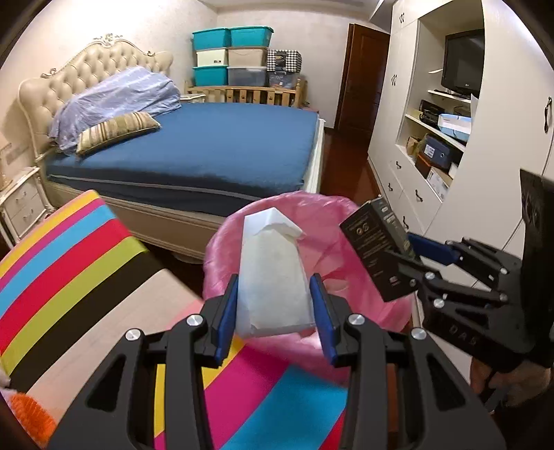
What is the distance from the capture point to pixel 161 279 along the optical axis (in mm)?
208

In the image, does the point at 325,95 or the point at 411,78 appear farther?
the point at 325,95

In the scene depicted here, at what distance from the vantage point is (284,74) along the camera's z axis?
2.36 meters

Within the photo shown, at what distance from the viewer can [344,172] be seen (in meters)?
2.25

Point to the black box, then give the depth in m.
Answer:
[376, 249], 0.158 m

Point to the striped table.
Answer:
(69,263)

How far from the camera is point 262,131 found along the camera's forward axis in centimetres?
106.9

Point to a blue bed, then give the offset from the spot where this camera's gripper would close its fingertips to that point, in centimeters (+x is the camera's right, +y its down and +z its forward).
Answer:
(208, 145), offset (-29.7, -39.2, 72.0)

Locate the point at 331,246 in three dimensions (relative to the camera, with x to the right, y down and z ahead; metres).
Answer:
(0.091, 0.031, 0.344)

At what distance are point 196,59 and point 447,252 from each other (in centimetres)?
380.0

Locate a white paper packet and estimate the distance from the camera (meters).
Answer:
[272, 273], 0.108 meters

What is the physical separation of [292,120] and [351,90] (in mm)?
2315

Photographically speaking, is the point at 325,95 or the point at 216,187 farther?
the point at 325,95

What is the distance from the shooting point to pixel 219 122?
1.20 meters

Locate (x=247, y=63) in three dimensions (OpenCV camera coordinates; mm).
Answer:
(-407, -2292, 2316)

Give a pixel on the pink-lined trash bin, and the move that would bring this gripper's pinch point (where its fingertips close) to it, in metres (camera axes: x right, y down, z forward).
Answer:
[222, 242], offset (-0.059, -0.019, 0.098)

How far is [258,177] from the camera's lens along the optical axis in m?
0.67

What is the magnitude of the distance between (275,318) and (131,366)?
6.9 centimetres

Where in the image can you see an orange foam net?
(31, 415)

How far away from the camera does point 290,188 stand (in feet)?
2.24

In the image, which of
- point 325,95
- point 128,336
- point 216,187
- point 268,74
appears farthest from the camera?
point 325,95

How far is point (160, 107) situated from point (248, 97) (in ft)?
5.11

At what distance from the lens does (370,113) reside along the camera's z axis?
9.652 feet
